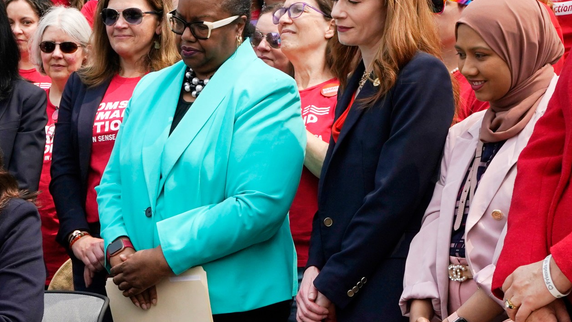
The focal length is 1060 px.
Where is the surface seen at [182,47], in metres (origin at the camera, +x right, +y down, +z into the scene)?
(-0.35, -0.39, 3.59)

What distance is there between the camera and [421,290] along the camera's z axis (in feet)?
9.34

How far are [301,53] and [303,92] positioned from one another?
0.19m

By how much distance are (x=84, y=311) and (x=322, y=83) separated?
1.40 m

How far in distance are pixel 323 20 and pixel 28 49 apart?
5.75 ft

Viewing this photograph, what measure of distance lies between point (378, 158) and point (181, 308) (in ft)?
2.54

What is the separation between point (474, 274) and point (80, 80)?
80.7 inches

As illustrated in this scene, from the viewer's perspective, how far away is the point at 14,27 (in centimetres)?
520

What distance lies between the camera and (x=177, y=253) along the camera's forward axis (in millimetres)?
3262

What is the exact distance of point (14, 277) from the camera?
9.54ft

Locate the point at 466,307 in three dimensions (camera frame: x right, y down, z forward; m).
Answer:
(0.44, 0.36, 2.66)

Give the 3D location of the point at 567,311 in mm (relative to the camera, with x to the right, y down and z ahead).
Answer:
(548, 293, 2152)

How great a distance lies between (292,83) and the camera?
3.56 metres

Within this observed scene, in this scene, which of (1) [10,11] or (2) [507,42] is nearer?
(2) [507,42]

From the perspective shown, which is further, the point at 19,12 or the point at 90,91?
the point at 19,12

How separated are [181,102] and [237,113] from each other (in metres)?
0.27

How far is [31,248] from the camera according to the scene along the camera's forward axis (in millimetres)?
2981

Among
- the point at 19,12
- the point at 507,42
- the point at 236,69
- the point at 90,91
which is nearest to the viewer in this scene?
the point at 507,42

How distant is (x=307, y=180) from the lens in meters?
3.89

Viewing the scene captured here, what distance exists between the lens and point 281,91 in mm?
3520

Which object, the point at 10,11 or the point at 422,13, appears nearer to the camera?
the point at 422,13

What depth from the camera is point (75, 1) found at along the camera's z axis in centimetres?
612

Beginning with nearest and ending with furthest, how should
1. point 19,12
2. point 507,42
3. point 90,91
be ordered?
point 507,42 < point 90,91 < point 19,12
